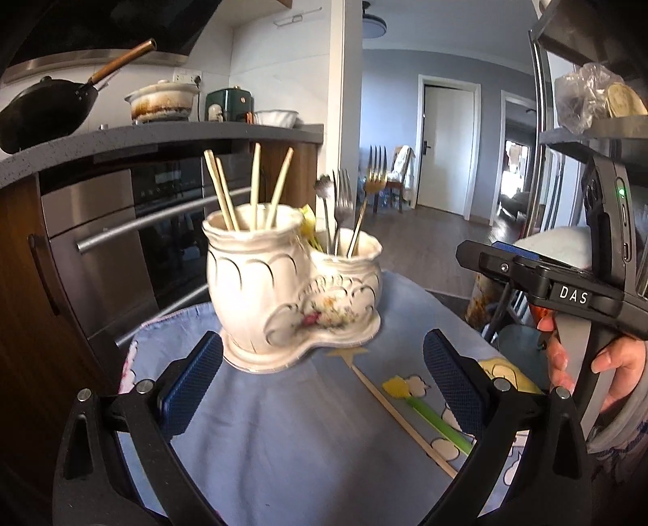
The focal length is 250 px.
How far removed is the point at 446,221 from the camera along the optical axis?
2924 mm

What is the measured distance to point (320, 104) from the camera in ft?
3.07

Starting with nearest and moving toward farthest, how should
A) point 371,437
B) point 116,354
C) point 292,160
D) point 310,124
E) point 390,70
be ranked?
point 371,437 → point 116,354 → point 292,160 → point 310,124 → point 390,70

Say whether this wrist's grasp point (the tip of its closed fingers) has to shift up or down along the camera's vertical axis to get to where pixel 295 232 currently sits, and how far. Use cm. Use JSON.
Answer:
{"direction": "up", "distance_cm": 6.0}

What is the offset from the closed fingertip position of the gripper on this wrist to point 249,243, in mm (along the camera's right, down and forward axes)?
(-50, -50, 39)

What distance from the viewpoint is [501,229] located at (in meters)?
2.95

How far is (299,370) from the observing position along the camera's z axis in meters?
0.24

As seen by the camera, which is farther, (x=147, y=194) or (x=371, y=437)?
(x=147, y=194)

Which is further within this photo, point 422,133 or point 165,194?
point 422,133

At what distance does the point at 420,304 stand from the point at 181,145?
631mm

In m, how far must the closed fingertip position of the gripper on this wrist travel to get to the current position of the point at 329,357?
0.15

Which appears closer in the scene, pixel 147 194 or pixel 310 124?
pixel 147 194

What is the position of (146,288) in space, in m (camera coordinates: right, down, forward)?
(-0.387, 0.051, 0.454)

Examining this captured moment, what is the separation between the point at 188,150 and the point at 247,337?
0.55 meters

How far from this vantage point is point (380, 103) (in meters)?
3.02

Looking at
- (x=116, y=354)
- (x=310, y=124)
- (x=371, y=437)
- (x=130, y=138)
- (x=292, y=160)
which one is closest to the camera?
(x=371, y=437)

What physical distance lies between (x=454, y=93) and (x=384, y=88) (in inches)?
41.89

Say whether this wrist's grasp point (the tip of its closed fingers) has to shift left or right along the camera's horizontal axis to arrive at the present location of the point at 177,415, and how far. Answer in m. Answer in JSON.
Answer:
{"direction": "left", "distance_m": 0.048}

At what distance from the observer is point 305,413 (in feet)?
0.64

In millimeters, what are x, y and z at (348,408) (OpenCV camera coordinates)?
(25, 131, 202)

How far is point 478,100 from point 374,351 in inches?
151.39

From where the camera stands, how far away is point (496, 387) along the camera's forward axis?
0.06 m

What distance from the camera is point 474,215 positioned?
310.2 centimetres

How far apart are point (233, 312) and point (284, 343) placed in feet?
0.19

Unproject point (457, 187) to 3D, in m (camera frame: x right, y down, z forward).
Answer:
(2.034, -1.165, 3.178)

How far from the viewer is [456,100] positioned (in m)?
2.64

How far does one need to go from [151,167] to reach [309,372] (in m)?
0.49
